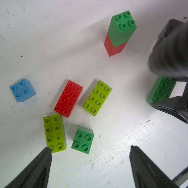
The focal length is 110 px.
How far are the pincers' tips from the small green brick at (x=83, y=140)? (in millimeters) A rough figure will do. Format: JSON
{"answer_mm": 90}

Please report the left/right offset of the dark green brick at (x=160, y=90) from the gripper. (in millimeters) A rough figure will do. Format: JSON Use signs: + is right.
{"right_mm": 141}

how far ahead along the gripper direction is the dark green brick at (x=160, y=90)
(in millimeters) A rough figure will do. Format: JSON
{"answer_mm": 133}

